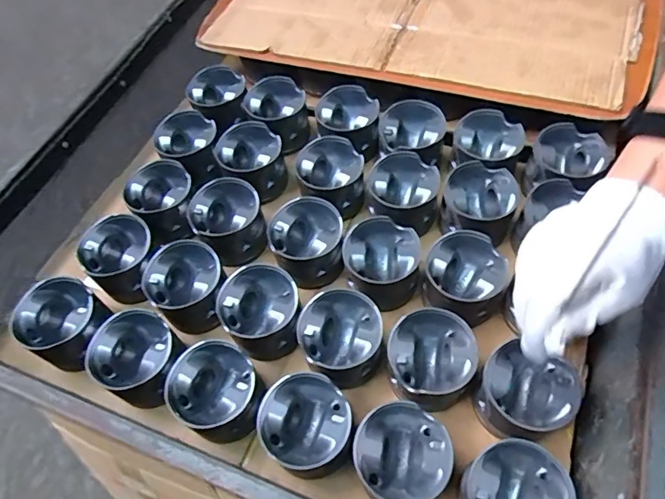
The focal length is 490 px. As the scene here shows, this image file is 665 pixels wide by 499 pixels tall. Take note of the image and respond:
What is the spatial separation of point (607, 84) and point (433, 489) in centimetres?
54.2

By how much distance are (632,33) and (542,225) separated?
0.468 metres

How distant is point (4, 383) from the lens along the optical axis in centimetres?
45.5

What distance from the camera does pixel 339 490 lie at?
495 mm

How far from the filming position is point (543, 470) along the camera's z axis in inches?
17.71

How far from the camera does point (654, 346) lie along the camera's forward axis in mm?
412

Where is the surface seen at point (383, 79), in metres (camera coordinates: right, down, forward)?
(0.073, -0.241, 0.694)

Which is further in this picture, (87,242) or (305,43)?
(305,43)

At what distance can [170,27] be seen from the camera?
0.761m

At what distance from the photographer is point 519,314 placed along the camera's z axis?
368 mm

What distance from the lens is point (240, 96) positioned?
0.707m

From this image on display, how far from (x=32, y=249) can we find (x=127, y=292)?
1.013 metres

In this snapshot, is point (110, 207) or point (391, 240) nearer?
point (391, 240)

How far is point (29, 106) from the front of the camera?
1.739 meters

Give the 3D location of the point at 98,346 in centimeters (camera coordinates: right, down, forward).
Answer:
(-24.8, 10.2, 51.9)

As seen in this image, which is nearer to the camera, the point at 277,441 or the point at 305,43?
the point at 277,441

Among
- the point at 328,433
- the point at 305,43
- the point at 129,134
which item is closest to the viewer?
the point at 328,433

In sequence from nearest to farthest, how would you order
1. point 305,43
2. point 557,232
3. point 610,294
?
1. point 610,294
2. point 557,232
3. point 305,43

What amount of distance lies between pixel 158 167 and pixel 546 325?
517 mm

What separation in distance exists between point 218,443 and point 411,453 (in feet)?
0.667

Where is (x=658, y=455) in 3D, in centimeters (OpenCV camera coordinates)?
(24.6, 15.5, 36.9)

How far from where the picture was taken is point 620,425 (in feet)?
1.391

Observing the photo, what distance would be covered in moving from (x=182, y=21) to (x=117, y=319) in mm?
497
